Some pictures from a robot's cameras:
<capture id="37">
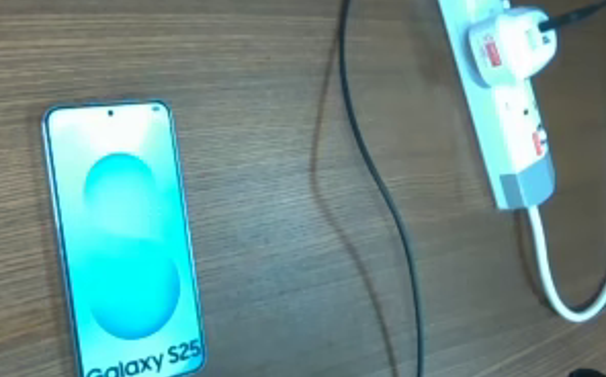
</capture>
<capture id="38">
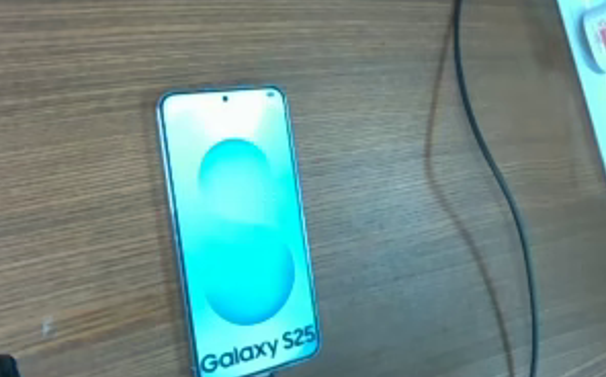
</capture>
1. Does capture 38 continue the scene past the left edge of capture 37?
yes
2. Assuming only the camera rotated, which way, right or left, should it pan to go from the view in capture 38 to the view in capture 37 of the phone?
right
